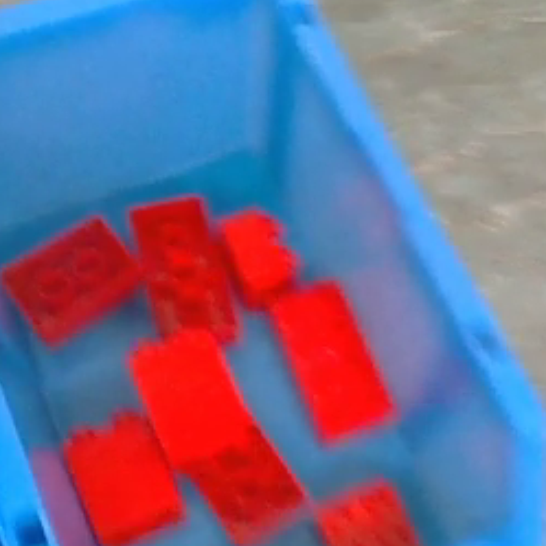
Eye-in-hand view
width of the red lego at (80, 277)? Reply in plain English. Around 49 mm across.
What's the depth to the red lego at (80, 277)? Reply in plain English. About 350 mm.
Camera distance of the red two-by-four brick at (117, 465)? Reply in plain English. 313 mm or so.
